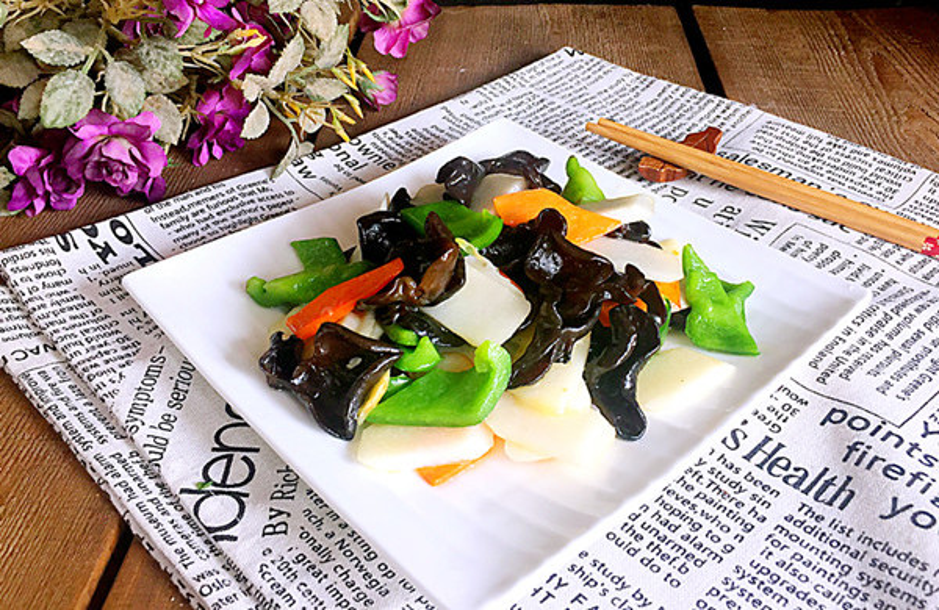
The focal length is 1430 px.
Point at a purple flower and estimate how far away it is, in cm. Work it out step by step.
Location: (118, 154)
Edges: (72, 132), (163, 168)
Apparent size = √((163 - 72)² + (168 - 132)²) = 98 px
Physical size ≈ 4.4 cm
Distance = focal length · physical size / apparent size = 1430 · 4.4 / 98 = 64.2 cm
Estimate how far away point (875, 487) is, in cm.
54.2
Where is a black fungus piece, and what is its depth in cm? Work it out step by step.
Location: (622, 368)
Edges: (617, 435), (626, 305)
Apparent size = √((626 - 617)² + (435 - 305)²) = 130 px
Physical size ≈ 4.8 cm
Distance = focal length · physical size / apparent size = 1430 · 4.8 / 130 = 52.8 cm
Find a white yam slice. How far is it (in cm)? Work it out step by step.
Location: (420, 446)
Edges: (356, 449), (492, 441)
Apparent size = √((492 - 356)² + (449 - 441)²) = 136 px
Physical size ≈ 4.8 cm
Distance = focal length · physical size / apparent size = 1430 · 4.8 / 136 = 50.5 cm
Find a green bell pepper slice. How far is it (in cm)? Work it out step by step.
Location: (449, 393)
Edges: (371, 423), (510, 369)
Apparent size = √((510 - 371)² + (423 - 369)²) = 149 px
Physical size ≈ 5.4 cm
Distance = focal length · physical size / apparent size = 1430 · 5.4 / 149 = 51.8 cm
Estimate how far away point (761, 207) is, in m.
0.705
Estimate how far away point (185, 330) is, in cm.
55.3
